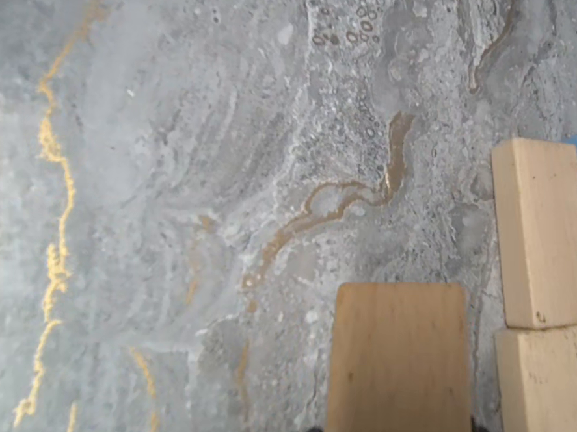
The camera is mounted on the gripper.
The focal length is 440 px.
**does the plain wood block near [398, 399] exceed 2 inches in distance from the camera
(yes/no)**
yes

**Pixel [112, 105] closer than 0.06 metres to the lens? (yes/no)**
no

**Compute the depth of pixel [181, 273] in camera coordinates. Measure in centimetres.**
12.2

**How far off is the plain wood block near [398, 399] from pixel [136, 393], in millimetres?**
64

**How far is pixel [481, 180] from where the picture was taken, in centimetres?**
14.4

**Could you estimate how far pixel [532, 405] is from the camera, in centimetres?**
12.1

